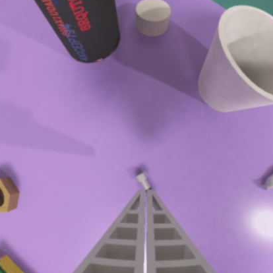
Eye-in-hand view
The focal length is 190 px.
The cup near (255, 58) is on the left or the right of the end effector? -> right
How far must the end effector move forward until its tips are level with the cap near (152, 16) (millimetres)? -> 69 mm
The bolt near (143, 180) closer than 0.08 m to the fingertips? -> yes
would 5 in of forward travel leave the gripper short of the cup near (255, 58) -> no
